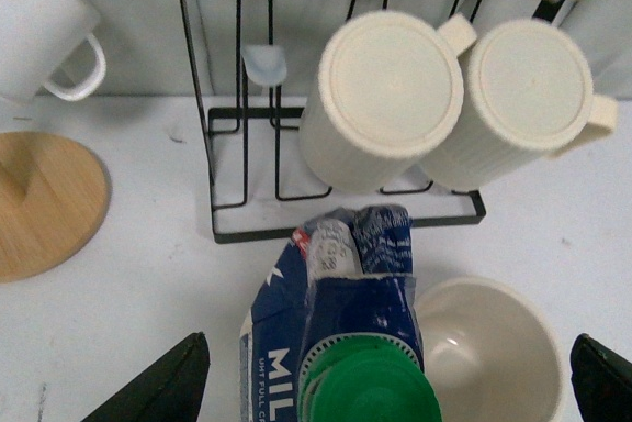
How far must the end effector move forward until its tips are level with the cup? Approximately 13.7 cm.
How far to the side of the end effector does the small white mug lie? About 16.3 cm left, I think.
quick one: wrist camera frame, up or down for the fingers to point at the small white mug Move the hand up.
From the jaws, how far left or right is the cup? For the cup: 9.4 cm right.
